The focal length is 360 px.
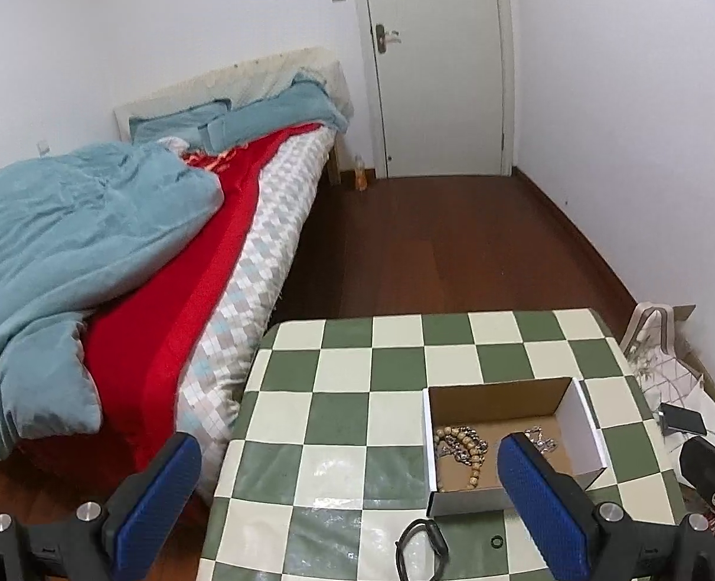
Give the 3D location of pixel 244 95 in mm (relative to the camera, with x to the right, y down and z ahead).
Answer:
(-667, -1200, 1894)

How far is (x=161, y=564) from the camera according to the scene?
580mm

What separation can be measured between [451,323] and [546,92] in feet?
5.634

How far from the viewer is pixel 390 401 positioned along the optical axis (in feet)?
1.428

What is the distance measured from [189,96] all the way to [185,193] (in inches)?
64.86

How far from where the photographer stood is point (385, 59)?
185.1 centimetres

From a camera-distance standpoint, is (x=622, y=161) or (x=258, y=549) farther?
(x=622, y=161)

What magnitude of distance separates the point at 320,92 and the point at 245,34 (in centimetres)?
65.4

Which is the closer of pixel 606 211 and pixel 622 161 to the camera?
pixel 622 161

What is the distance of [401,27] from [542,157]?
110.6cm

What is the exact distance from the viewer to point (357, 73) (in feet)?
6.275

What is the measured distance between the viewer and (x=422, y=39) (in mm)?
1758

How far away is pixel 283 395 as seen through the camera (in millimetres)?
458

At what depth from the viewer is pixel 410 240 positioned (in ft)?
5.374

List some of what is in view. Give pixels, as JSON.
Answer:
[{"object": "black band", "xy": [420, 557]}]

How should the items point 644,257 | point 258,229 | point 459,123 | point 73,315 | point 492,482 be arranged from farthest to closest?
point 459,123 → point 644,257 → point 258,229 → point 73,315 → point 492,482

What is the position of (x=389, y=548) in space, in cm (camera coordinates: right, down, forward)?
(3.4, 24.9, 28.6)

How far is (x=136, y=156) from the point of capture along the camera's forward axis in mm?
887
